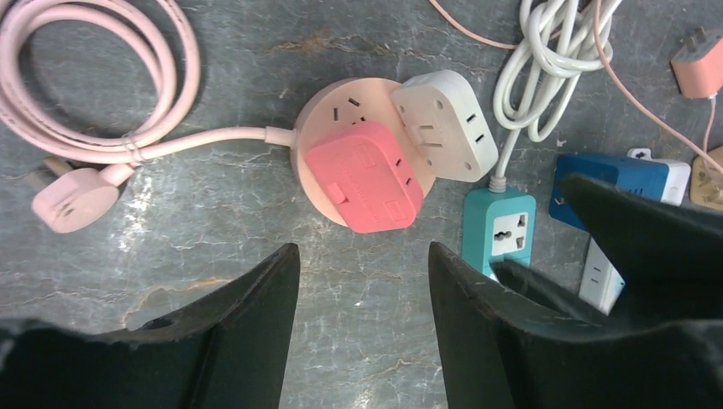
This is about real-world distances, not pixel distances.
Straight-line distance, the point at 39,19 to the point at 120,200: 10.1 centimetres.
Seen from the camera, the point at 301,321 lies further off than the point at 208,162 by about 5.7 centimetres.
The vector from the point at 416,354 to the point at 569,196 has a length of 20.9 centimetres.
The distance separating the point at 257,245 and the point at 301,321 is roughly 7.5 centimetres.
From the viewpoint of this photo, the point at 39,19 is 18.8 centimetres away.
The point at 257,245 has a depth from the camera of 26.4 centimetres.
